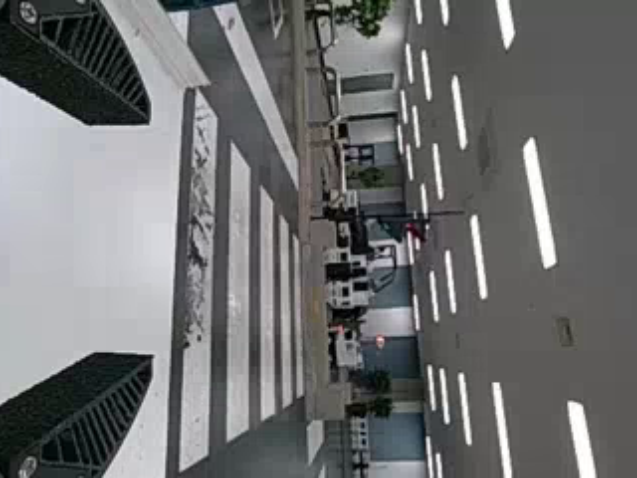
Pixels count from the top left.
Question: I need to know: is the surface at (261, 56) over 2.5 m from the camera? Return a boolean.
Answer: True

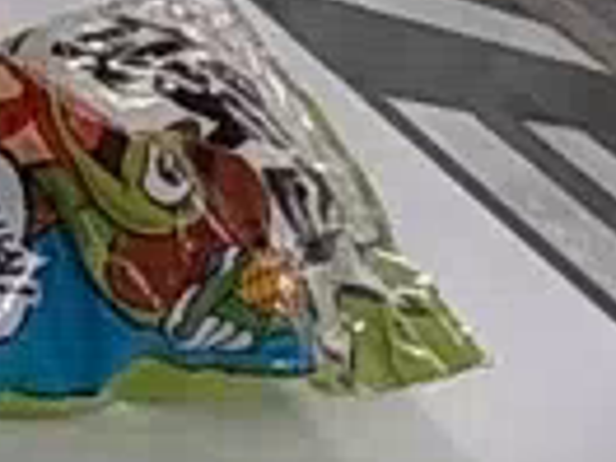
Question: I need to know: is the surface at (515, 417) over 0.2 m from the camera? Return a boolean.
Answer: True

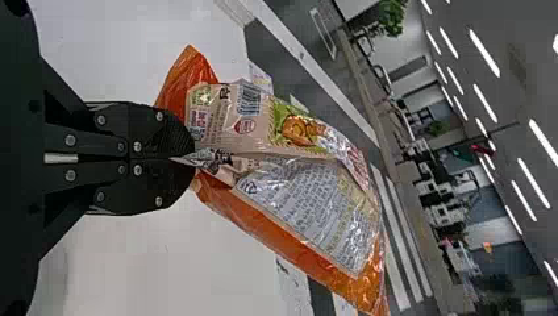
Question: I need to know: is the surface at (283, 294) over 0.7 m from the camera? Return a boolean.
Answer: True

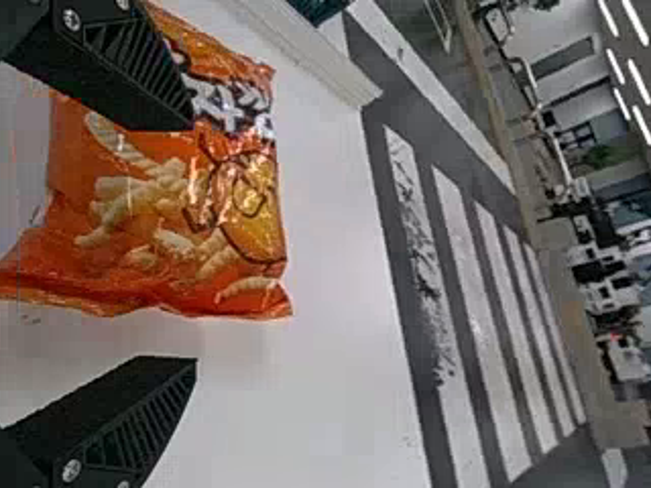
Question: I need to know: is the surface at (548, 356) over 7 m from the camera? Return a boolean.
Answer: False

